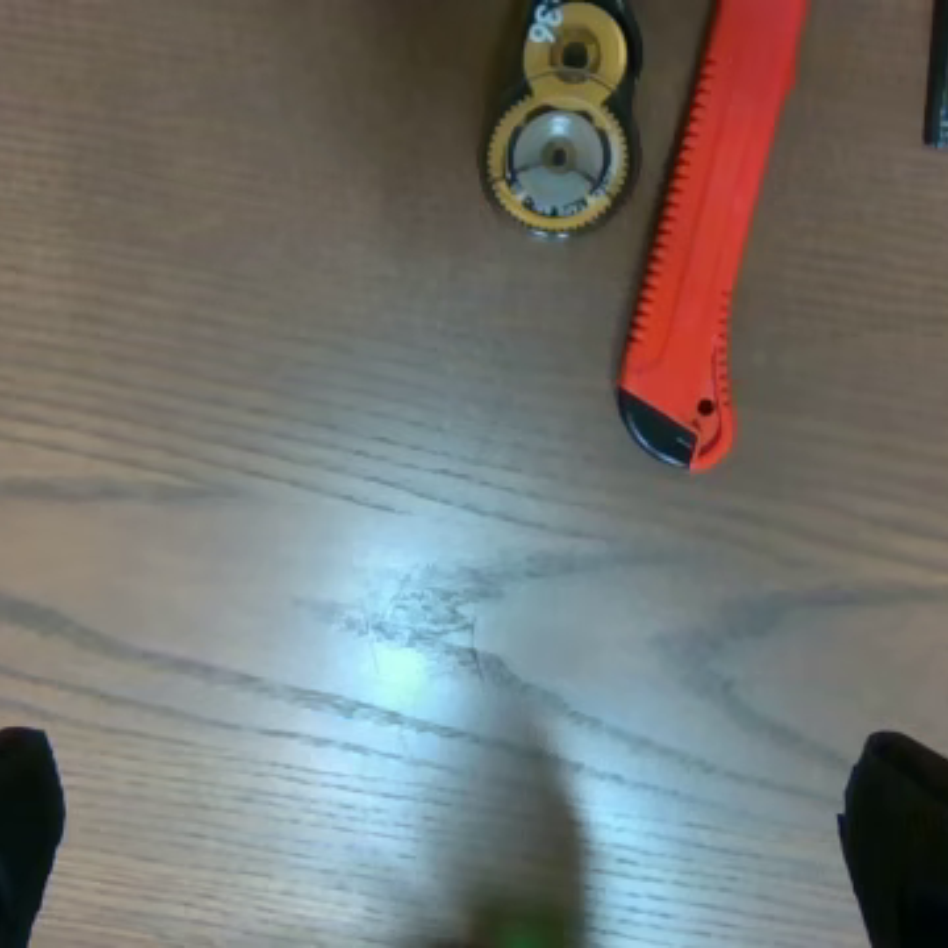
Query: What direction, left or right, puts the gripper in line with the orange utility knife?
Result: Right
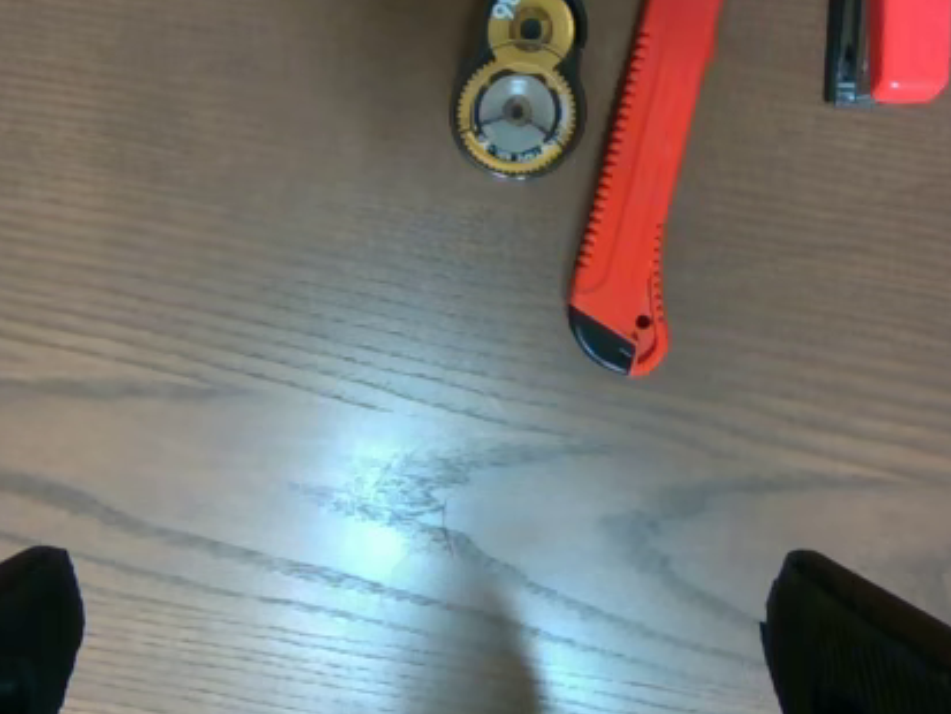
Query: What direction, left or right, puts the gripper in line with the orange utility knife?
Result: Right
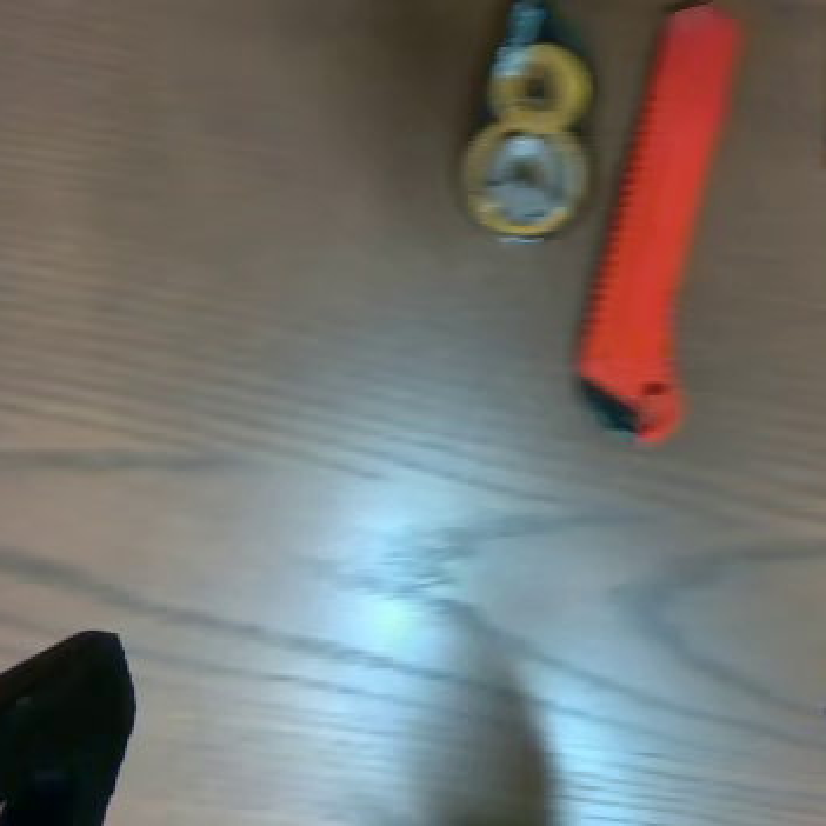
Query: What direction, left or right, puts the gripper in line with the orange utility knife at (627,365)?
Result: Right
